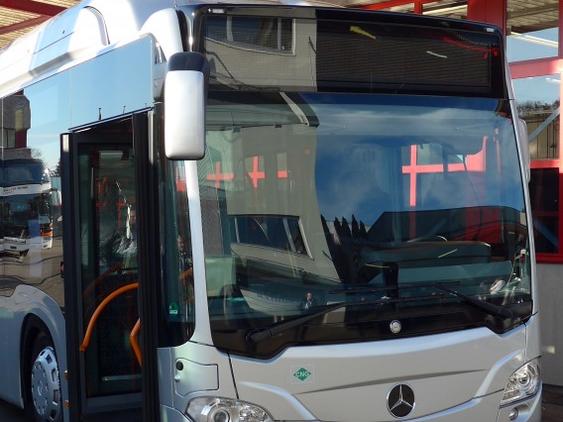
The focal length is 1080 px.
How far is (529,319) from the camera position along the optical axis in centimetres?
646

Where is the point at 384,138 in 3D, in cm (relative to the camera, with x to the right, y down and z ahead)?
(58, -41, 608)

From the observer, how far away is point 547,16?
11.0 meters

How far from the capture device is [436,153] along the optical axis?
247 inches

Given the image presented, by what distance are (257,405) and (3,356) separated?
3530 millimetres

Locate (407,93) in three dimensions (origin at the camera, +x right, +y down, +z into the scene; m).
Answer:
(0.73, -0.68, 6.24)

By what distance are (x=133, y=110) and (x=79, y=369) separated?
1.84 m

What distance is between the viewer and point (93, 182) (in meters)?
7.09

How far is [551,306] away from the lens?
10.7m

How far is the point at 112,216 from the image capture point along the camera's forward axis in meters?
6.99

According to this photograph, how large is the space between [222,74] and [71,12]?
2417mm

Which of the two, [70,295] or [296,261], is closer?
[296,261]

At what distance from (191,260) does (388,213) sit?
44.9 inches

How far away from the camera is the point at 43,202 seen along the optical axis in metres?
7.52

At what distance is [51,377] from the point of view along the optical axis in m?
7.56

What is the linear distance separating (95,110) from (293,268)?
6.25 ft

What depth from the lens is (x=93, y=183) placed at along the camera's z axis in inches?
279

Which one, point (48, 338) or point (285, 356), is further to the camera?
point (48, 338)

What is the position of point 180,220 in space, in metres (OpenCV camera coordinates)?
(-0.53, 0.05, 5.64)

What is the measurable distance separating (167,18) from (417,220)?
1.79m
